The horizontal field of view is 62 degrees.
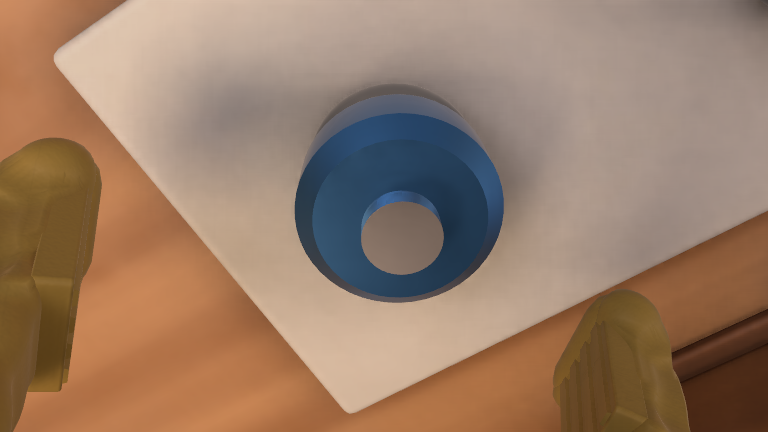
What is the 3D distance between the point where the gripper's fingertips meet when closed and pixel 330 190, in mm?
20

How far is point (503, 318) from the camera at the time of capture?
0.596 ft

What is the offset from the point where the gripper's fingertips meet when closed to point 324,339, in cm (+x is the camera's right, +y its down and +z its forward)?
(-1.0, 2.3, 4.8)

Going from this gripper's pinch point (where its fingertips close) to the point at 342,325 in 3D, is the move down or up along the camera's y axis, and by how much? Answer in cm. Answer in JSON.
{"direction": "down", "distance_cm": 1.9}

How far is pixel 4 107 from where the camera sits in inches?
6.43

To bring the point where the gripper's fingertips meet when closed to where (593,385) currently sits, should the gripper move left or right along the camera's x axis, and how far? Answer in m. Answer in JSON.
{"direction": "right", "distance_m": 0.047}

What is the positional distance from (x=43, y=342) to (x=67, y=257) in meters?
0.013

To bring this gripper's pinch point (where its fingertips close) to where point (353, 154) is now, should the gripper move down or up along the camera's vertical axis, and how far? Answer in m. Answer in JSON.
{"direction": "up", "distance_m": 0.024}

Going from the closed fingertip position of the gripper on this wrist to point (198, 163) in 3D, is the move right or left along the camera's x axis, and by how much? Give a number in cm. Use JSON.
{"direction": "left", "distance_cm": 3.9}

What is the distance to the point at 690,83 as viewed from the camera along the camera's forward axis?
0.153 meters

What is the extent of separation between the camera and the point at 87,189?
11.2cm

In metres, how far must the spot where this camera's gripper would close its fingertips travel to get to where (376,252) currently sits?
0.012

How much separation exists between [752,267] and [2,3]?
0.215 m

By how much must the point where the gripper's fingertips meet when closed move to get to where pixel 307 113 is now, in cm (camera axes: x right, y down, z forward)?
(-1.1, -3.7, 1.9)

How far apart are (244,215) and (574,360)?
0.288 feet

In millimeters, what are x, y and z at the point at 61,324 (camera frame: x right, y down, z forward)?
(-47, 16, 92)

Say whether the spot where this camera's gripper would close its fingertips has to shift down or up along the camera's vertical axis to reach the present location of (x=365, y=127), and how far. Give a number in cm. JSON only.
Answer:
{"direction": "up", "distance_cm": 3.0}

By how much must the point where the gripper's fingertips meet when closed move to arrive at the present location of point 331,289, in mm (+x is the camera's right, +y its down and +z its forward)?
(-7, 8, 41)

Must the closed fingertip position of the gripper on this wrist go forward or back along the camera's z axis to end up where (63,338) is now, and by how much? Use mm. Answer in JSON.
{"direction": "back", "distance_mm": 41}

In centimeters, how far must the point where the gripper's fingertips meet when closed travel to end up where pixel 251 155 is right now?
4.4
